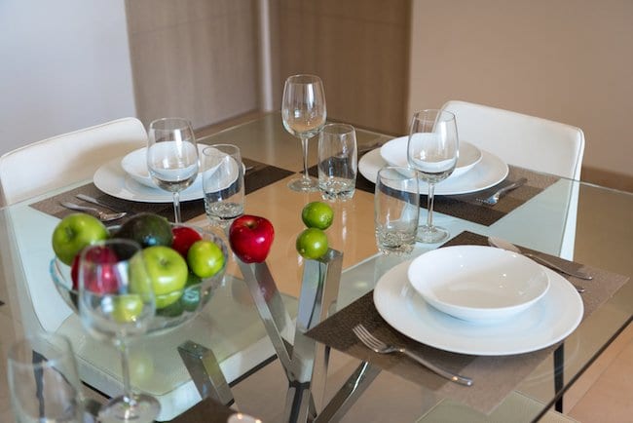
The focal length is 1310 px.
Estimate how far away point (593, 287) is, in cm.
179.6
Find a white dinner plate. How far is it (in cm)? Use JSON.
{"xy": [475, 333], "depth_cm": 165.1}
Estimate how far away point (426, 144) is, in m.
1.94
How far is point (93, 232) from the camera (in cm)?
157.3
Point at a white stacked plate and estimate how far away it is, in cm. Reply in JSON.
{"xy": [477, 302], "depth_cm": 174.6}
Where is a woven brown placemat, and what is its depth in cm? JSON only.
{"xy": [470, 366], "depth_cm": 161.6}
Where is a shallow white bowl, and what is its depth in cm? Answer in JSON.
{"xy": [477, 282], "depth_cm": 178.7}
